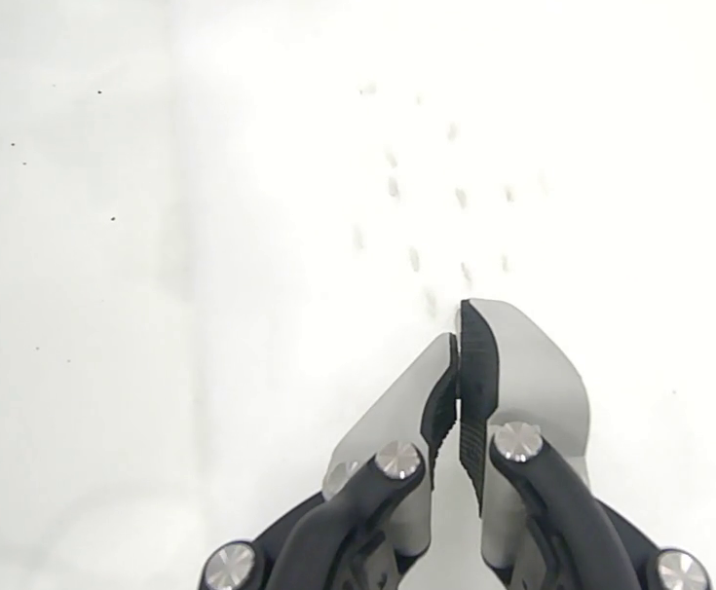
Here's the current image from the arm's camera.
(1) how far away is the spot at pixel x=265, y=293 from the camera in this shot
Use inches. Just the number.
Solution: 7.0
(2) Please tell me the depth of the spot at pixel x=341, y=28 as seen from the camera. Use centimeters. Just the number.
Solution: 21.4
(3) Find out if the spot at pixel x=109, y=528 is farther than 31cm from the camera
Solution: Nope
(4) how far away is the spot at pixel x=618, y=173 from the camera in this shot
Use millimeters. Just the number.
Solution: 167
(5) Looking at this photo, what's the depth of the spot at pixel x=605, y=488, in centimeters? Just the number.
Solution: 13.3
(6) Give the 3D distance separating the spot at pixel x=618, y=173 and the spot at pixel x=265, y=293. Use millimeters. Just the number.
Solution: 141
